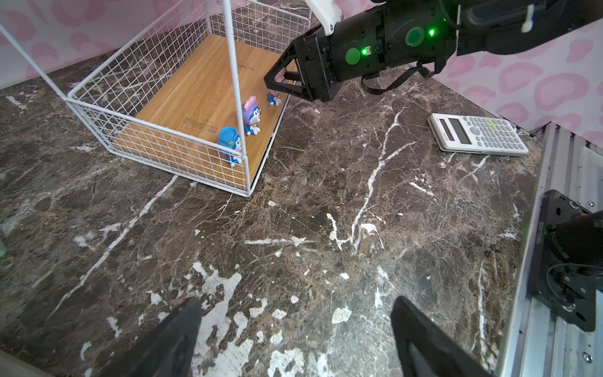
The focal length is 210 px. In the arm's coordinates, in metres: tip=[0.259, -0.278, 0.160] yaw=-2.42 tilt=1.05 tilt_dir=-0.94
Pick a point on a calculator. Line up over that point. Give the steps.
Calculator: pixel (468, 134)
Where the gripper would land: (272, 321)
Error right in the image: about 0.338 m
Error up in the image: about 0.272 m
Image right, in the arm's axes = (cos(yaw), sin(yaw)) = (cos(-2.42), sin(-2.42)) = (-0.751, -0.661)
Image up, in the arm's axes = (-sin(yaw), cos(yaw)) = (0.661, -0.751)
Move = error right * image right + error up * image up = 0.338 * (-0.751, -0.661) + 0.272 * (0.661, -0.751) = (-0.074, -0.428) m
New position = tip + move = (0.259, -0.278) + (-0.074, -0.428) = (0.185, -0.706) m
Distance to move = sqrt((-0.074)^2 + (-0.428)^2) = 0.434 m
Lined up already (within 0.02 m)? 0.434 >= 0.02, so no
